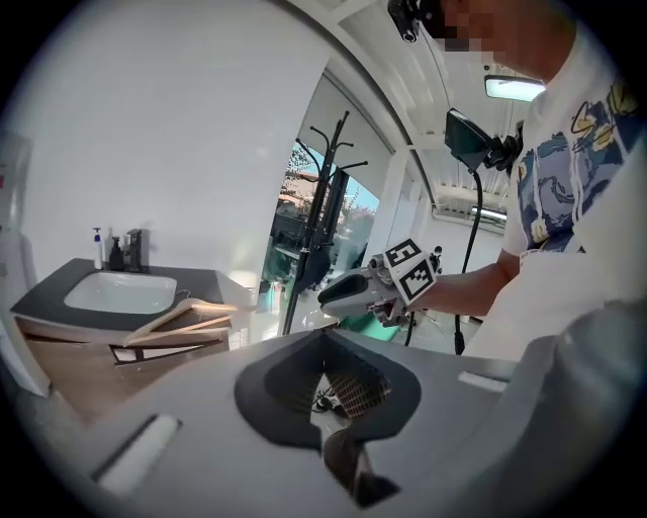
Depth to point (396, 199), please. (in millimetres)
1987 millimetres.
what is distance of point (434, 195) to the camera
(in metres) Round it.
3.11 metres.
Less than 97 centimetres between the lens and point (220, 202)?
Yes.
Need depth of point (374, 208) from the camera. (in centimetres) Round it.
217 centimetres.
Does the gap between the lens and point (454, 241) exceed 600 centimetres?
No.
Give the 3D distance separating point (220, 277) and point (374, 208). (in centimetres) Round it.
211 centimetres.
